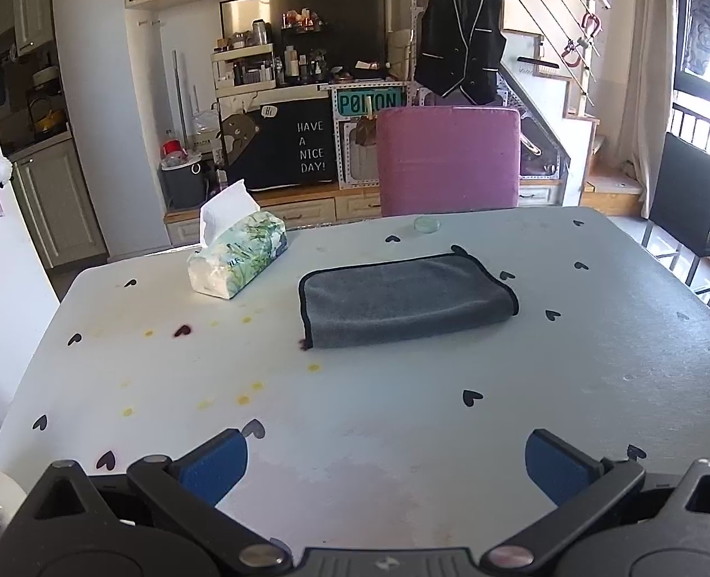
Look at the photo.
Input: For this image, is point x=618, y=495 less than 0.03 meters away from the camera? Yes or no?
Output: No
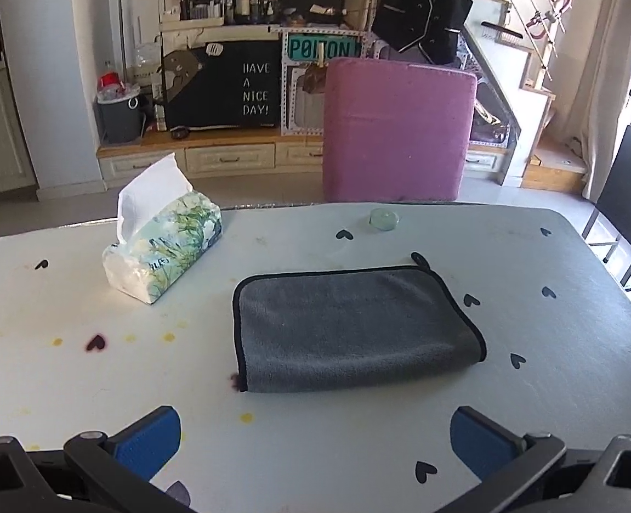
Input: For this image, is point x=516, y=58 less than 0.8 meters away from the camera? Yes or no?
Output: No
